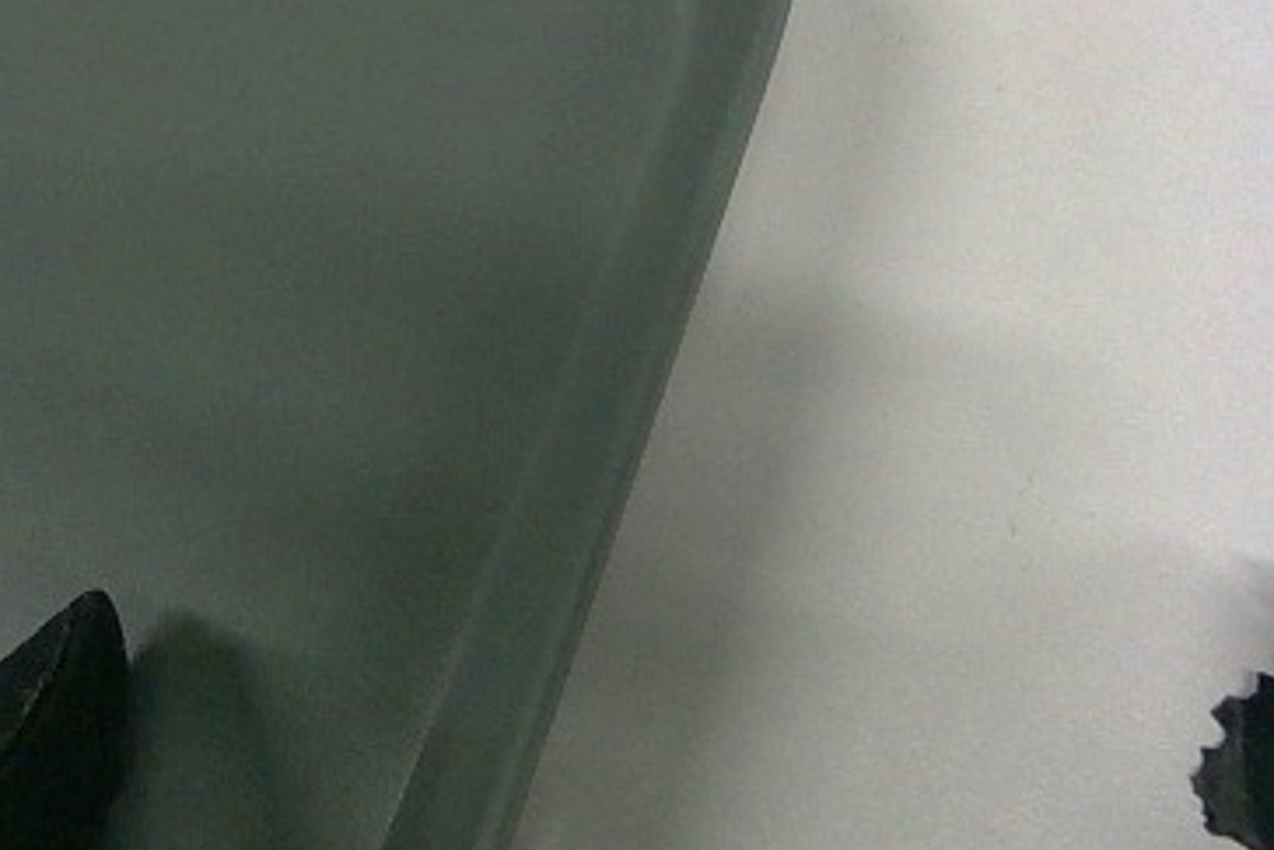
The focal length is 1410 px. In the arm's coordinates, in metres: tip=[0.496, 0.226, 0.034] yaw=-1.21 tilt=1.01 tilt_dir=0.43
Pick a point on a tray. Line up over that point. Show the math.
Tray: at (96, 57)
Where the gripper would land: (694, 643)
Offset right in the picture ≈ -0.052 m
Offset up in the picture ≈ 0.050 m
Picture right, in the arm's axes = (cos(yaw), sin(yaw)) = (cos(-1.21), sin(-1.21)) = (0.353, -0.936)
Picture up, in the arm's axes = (-sin(yaw), cos(yaw)) = (0.936, 0.353)
Move = offset right · picture right + offset up · picture up = -0.052 · (0.353, -0.936) + 0.050 · (0.936, 0.353) = (0.028, 0.066) m
New position = tip + move = (0.496, 0.226) + (0.028, 0.066) = (0.524, 0.292) m
Length of the move = √(0.028² + 0.066²) = 0.072 m
Already lined up (within 0.02 m)? 0.072 ≥ 0.02, so no
